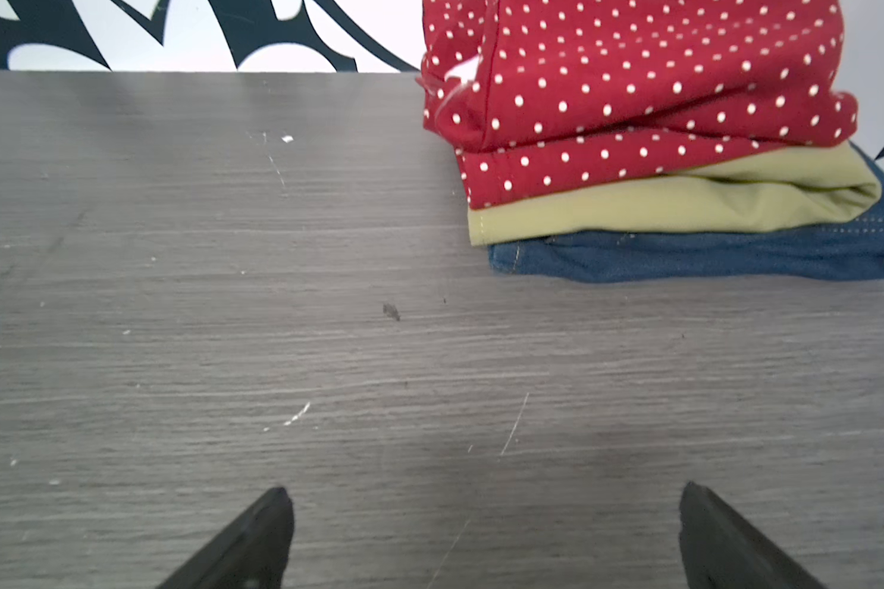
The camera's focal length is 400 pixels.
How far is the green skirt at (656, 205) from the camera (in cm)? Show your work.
True size ≈ 18.4 cm
Edge pixels: (469, 229), (875, 177)
Apparent size = √((875 − 469)² + (229 − 177)²) = 409 px
Distance from the camera = focal length × true size / apparent size = 400 × 18.4 / 409 = 18.0 cm
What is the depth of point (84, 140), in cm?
29.8
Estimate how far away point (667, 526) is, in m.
0.147
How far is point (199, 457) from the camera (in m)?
0.159
